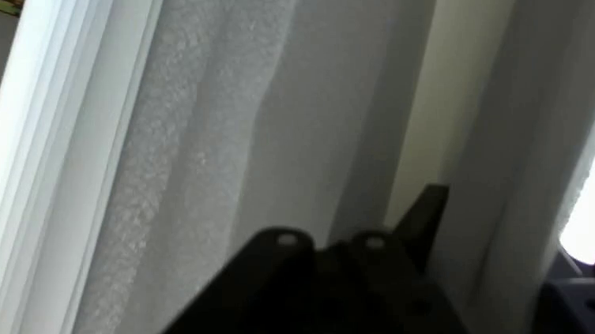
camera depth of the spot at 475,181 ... 13.1 cm.
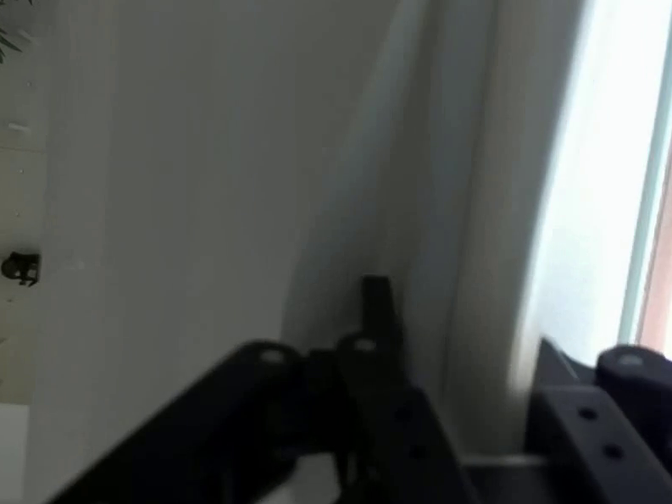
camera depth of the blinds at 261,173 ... 16.2 cm.
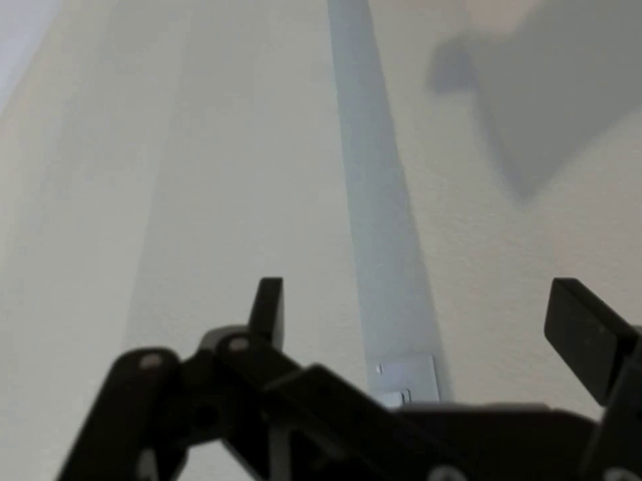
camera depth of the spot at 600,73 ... 45.1 cm.
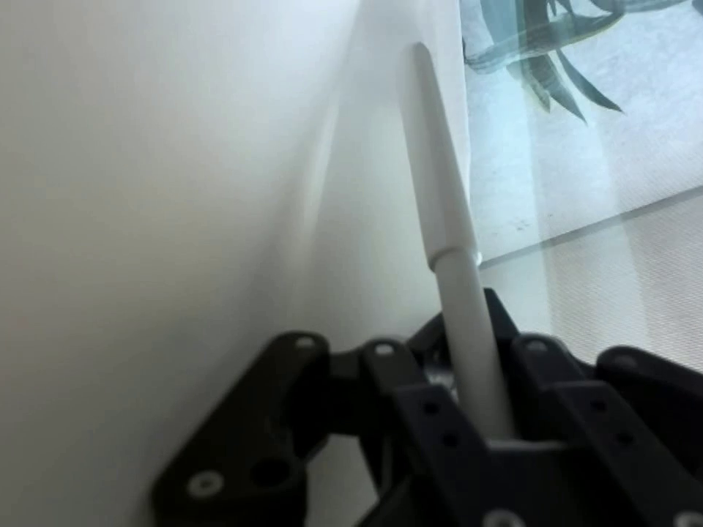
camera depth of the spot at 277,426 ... 10.0 cm.
